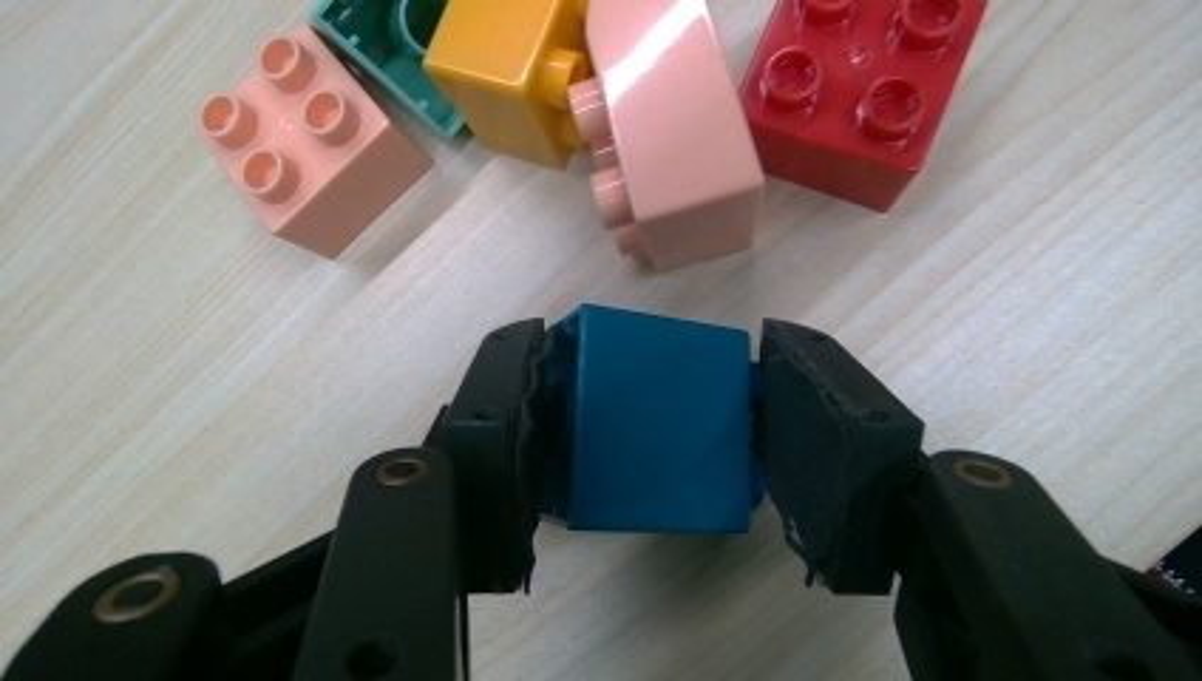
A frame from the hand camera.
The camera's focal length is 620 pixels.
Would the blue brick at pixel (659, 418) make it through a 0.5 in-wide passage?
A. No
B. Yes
A.
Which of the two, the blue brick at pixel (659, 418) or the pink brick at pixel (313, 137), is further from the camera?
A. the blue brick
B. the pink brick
B.
